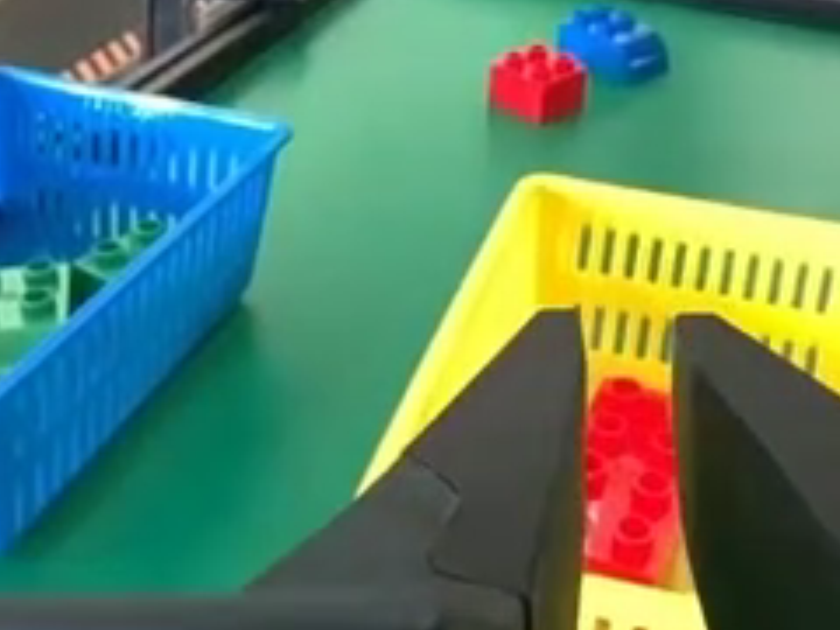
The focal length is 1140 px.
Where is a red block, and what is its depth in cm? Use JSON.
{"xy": [537, 78], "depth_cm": 50.9}
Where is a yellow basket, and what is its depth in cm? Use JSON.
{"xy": [638, 257], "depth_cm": 32.9}
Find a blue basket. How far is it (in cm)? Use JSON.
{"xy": [22, 166], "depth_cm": 39.1}
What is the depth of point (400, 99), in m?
0.520
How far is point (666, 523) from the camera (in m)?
0.283
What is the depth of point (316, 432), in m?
0.319
